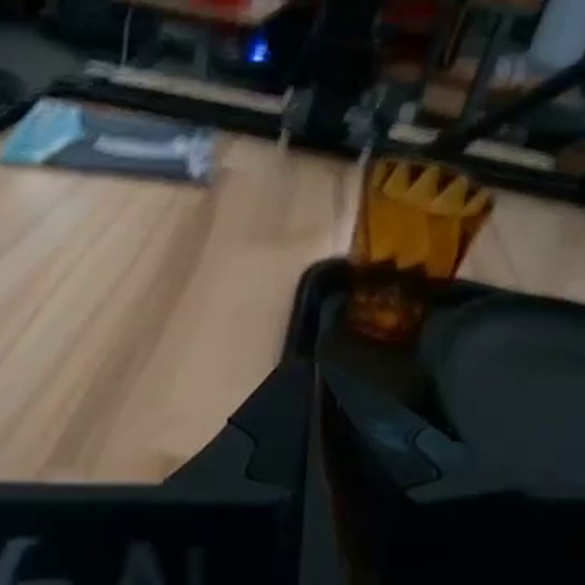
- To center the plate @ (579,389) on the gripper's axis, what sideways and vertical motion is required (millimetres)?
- right 222 millimetres; down 147 millimetres
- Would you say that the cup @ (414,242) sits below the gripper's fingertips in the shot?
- no
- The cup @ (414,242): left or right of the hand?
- right
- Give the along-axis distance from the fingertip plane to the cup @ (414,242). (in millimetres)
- 249 millimetres
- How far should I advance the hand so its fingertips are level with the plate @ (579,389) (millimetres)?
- 255 millimetres
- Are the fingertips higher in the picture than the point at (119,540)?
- yes
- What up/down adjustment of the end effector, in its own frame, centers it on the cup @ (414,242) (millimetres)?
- down 32 millimetres
